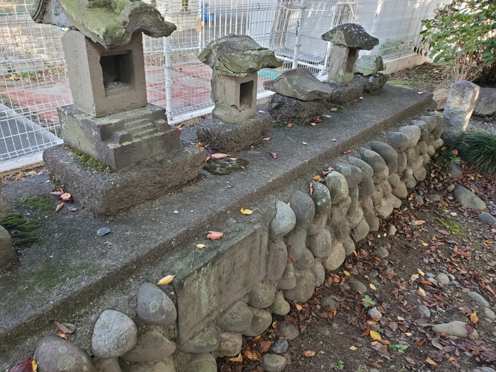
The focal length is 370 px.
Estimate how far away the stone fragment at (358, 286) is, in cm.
281.3
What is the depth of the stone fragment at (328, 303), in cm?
265.5
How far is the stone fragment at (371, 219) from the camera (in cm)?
262.4
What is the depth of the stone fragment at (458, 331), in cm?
299.7
